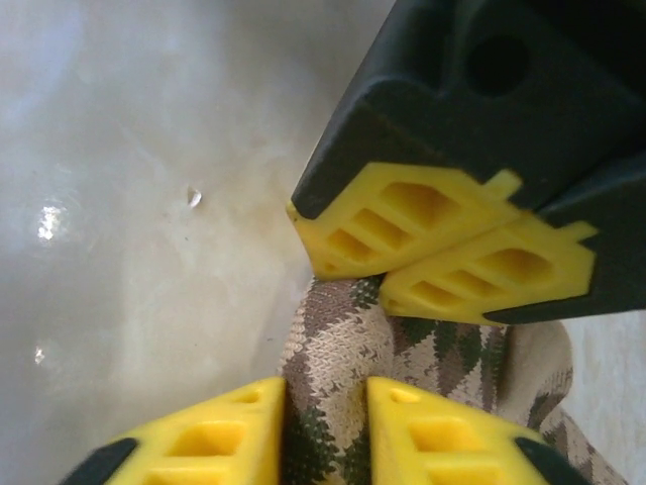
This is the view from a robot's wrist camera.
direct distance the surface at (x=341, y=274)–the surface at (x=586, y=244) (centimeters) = 5.1
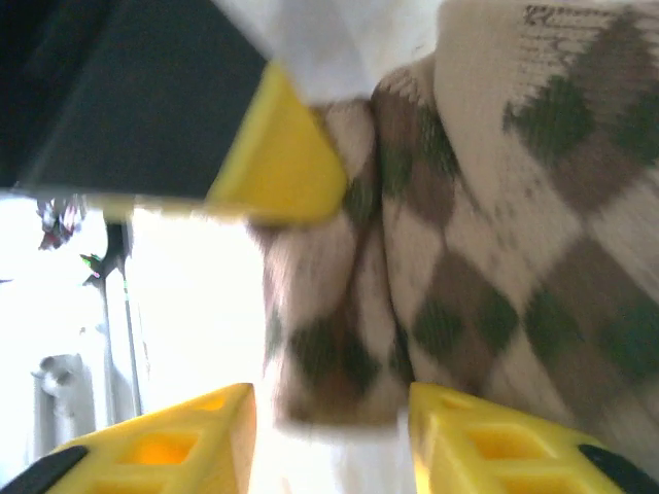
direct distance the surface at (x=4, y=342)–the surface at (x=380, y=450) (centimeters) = 47.1
